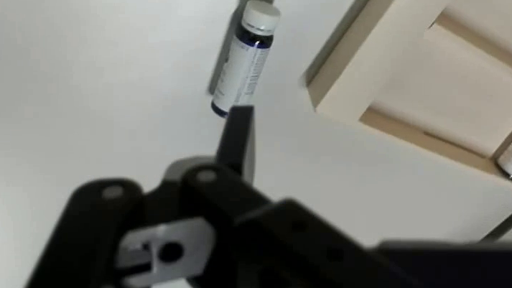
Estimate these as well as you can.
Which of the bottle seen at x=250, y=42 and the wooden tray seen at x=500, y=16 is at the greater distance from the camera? The wooden tray is further away.
